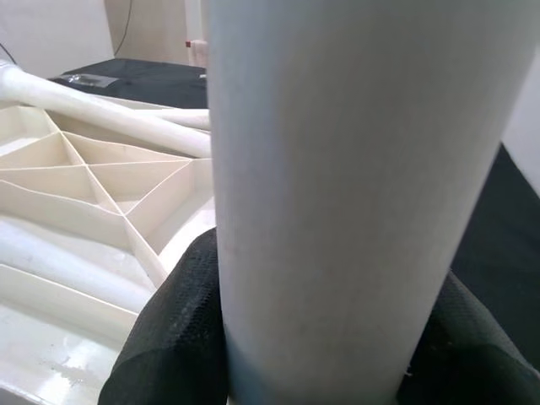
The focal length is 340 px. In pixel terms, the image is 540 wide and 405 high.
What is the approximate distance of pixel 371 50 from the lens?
4.1cm

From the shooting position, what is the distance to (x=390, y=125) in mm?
46

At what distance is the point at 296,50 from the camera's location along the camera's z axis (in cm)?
4.3

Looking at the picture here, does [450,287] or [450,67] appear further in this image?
[450,287]

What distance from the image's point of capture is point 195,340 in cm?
5.5

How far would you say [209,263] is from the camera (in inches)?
2.62

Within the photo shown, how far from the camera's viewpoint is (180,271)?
0.217 ft

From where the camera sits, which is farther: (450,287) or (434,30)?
(450,287)

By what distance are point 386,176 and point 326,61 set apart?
18 millimetres

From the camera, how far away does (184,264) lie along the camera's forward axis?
6.8 cm

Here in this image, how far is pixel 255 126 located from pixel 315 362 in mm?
38

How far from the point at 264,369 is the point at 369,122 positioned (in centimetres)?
4.2

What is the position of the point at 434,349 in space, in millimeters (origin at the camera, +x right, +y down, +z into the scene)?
(27, 25, 57)

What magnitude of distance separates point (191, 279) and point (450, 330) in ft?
0.149

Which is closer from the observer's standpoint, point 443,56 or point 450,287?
point 443,56

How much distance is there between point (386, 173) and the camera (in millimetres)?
49

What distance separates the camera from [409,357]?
60 mm

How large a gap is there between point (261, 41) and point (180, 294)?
4.3 cm

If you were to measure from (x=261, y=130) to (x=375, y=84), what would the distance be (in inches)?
0.64

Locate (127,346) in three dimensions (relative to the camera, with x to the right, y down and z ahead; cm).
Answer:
(-2.4, 2.5, 5.7)

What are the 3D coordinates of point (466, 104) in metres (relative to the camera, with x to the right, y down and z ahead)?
(0.026, -0.013, 0.046)
